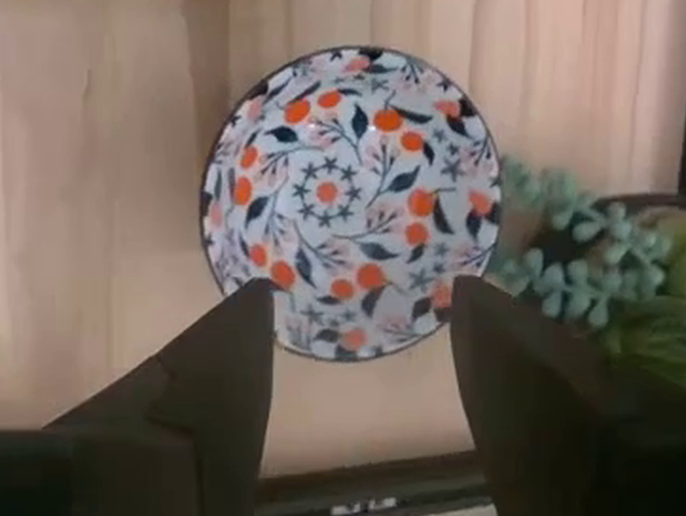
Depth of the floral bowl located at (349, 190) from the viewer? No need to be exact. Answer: 278 millimeters.
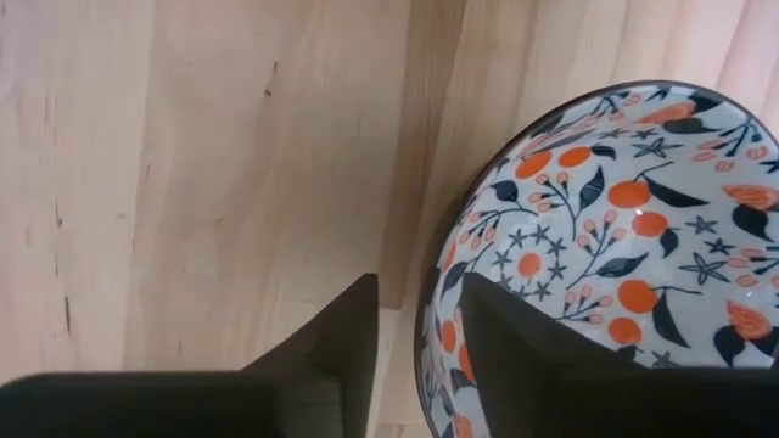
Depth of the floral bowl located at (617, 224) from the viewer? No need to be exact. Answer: 143 millimeters.
